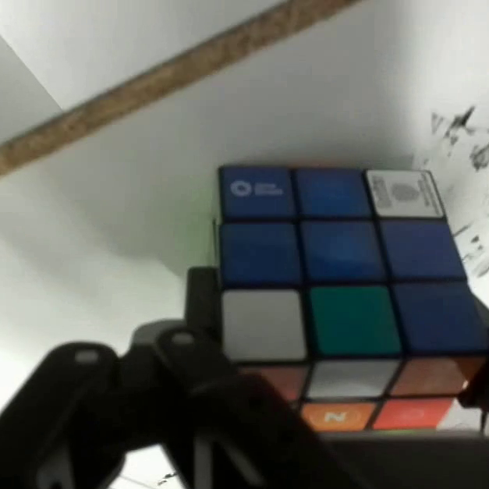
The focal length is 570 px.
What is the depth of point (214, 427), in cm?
9.4
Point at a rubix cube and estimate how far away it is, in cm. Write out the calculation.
Pixel: (341, 257)
Endpoints: (221, 298), (474, 298)
Size in pixels = 474 − 221 = 253 px
True size ≈ 6.0 cm
Depth = focal length × true size / size in pixels = 570 × 6.0 / 253 = 13.5 cm
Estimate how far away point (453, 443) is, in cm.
9.3
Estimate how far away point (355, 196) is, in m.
0.152
